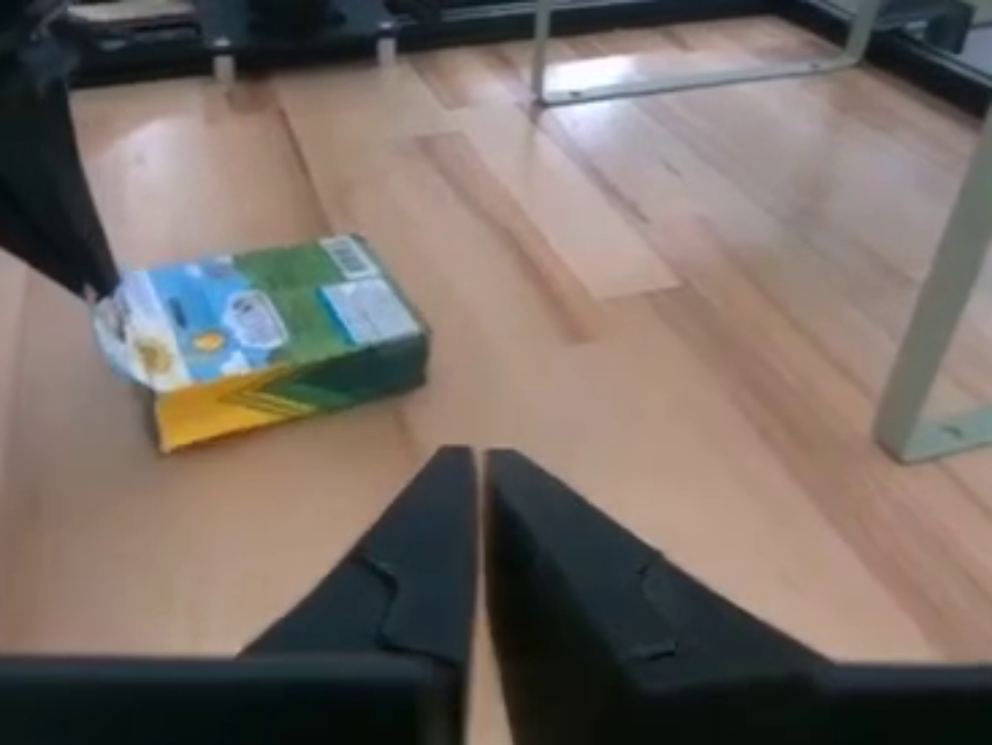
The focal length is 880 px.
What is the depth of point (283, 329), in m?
0.31
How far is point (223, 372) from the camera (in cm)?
28.9
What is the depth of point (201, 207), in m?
0.43
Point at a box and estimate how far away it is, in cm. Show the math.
Position in the image: (272, 337)
Edges: (119, 368), (405, 297)
Apparent size = sqrt((405 - 119)^2 + (368 - 297)^2) = 295 px
Actual size: about 10.3 cm
Depth = focal length * actual size / apparent size = 880 * 10.3 / 295 = 30.7 cm
